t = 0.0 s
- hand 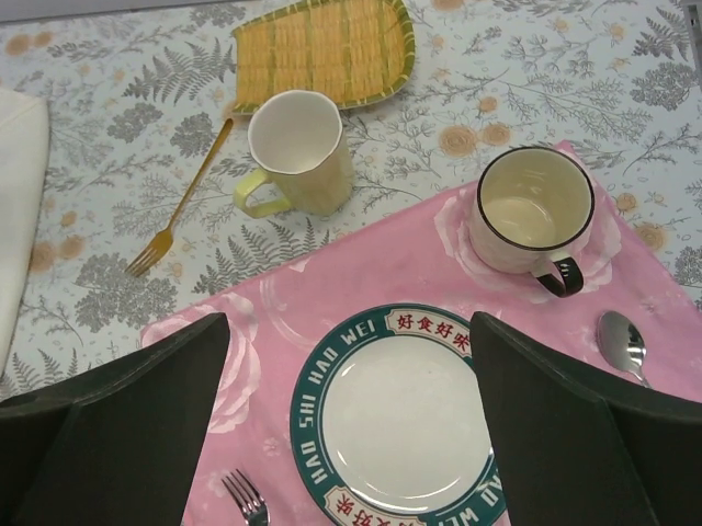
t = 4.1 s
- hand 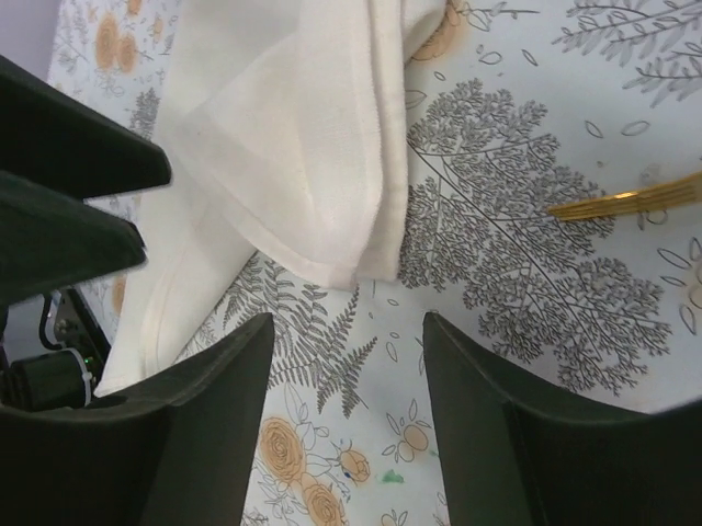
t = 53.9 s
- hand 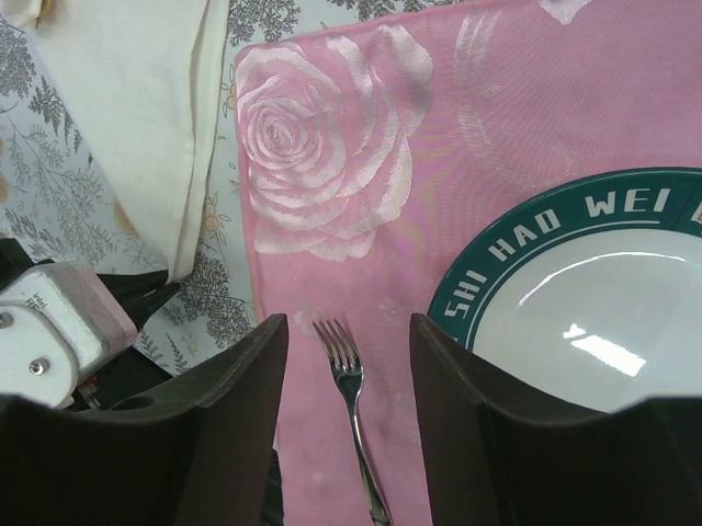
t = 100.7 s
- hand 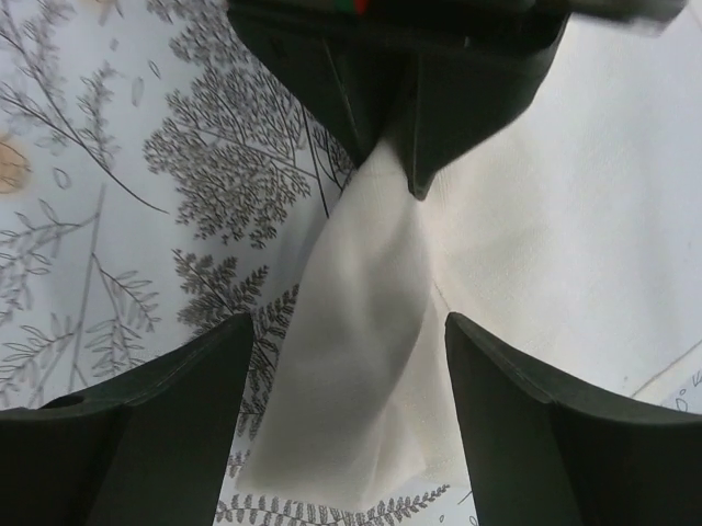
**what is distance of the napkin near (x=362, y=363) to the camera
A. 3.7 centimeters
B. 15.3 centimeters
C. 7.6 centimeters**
B.

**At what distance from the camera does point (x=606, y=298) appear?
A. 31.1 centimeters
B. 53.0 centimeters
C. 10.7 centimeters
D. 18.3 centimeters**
D.

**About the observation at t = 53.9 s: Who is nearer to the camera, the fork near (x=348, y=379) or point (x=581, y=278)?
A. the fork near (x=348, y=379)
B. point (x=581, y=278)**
B.

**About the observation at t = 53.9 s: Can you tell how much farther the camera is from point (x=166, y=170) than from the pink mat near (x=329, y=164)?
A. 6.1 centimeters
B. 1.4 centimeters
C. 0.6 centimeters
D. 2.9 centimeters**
A.

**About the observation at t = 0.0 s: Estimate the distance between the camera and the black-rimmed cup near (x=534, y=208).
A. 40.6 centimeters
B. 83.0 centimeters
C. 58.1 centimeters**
A.

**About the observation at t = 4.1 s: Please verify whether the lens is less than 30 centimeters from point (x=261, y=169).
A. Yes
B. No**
A.

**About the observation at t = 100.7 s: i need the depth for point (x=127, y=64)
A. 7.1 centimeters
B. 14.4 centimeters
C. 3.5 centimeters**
B.

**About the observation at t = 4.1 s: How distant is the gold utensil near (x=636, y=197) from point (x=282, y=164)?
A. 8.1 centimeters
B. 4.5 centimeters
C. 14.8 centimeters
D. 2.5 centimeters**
C.

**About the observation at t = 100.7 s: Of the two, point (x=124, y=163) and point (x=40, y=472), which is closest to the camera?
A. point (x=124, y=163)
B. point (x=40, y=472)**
B.

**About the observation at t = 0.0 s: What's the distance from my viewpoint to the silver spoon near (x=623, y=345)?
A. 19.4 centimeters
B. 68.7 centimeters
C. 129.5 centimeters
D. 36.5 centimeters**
D.

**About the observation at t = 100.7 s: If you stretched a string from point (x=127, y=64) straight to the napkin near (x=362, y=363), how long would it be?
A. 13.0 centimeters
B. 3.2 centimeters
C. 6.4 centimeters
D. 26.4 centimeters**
A.

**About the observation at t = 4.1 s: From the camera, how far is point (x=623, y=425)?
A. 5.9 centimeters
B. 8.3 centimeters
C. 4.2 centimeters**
C.

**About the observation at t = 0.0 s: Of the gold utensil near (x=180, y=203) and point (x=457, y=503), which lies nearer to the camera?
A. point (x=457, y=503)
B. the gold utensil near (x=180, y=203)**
A.

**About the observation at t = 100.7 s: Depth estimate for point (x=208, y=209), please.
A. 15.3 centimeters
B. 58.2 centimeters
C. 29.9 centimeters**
A.

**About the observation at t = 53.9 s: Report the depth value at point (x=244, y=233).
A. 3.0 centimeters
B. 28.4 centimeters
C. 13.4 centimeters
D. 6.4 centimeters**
B.

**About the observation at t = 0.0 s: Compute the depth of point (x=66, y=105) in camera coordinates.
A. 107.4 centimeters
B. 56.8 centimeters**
B.

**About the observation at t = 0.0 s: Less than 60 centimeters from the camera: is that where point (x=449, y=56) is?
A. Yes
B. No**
A.

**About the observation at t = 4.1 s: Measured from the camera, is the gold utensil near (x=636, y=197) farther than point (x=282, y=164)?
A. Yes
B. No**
B.

